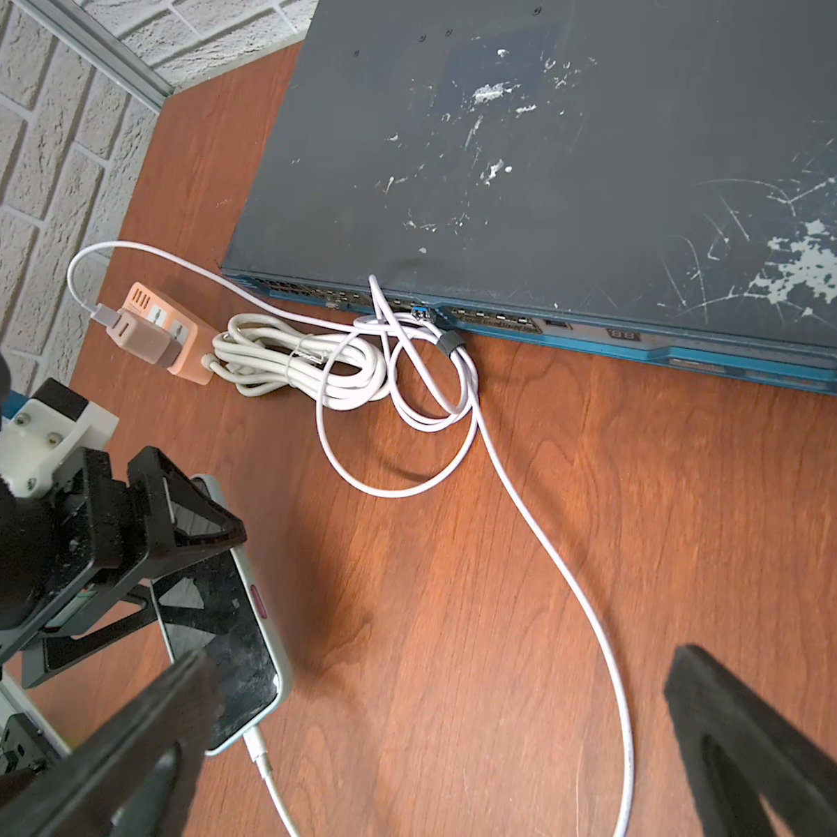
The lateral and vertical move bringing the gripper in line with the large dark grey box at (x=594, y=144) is 0.08 meters right and 0.10 meters up.
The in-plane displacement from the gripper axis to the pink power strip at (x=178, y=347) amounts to 0.25 meters left and 0.06 meters down.
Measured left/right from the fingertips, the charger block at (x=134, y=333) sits 0.27 meters left.
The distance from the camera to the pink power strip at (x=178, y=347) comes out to 0.43 meters.
